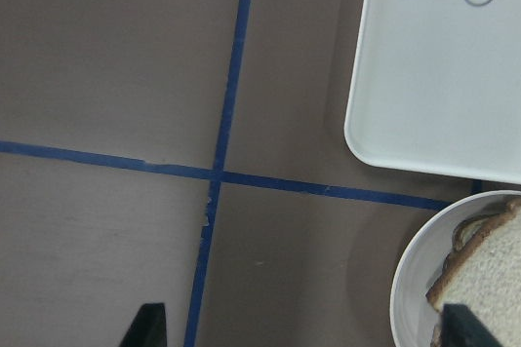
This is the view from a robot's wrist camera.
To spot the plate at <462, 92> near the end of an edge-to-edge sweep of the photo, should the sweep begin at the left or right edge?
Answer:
left
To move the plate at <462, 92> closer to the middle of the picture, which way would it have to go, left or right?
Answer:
left
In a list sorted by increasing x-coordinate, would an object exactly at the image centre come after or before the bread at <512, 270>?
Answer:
before
